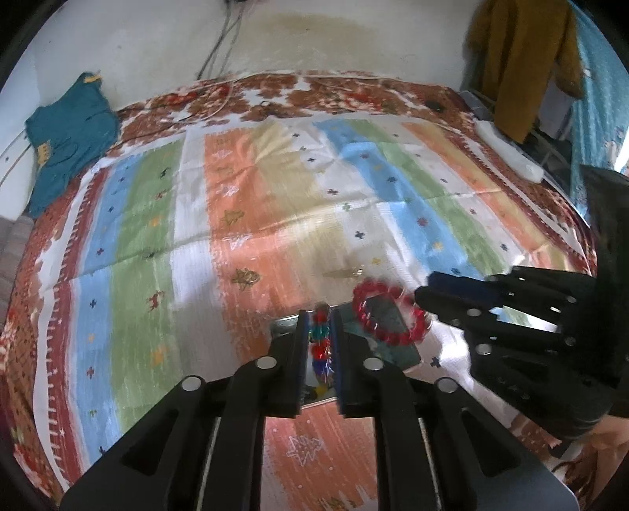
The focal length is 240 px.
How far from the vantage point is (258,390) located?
0.07 m

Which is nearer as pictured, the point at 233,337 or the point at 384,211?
the point at 233,337

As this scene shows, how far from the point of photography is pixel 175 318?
10.43 inches

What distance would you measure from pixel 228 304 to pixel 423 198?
425mm

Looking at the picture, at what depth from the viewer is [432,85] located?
88.1 centimetres

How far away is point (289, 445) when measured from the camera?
19.8 centimetres

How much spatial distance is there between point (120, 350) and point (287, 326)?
0.781 ft

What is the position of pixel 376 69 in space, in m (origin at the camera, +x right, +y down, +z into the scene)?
(0.263, -0.871, 0.832)

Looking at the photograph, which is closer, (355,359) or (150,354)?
(355,359)

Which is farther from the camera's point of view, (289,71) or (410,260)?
(289,71)

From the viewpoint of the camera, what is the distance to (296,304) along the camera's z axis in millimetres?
310

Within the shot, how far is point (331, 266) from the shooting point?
0.35 metres

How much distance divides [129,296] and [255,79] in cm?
86.4

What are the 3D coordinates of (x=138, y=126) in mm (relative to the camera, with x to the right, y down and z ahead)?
(-602, -443, 542)

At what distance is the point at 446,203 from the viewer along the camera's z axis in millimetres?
480

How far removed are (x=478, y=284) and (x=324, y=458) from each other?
22.5 centimetres

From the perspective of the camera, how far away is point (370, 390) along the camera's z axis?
0.07 metres

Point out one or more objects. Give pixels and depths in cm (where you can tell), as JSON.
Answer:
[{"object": "teal garment", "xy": [67, 138]}, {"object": "striped colourful cloth", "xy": [275, 197], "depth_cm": 41.6}, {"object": "blurred multicoloured bead bracelet", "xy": [320, 334]}, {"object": "hanging mustard garment", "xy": [523, 59]}, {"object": "tray", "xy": [283, 324], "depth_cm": 23.1}, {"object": "white power strip", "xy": [507, 151], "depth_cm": 70.9}]
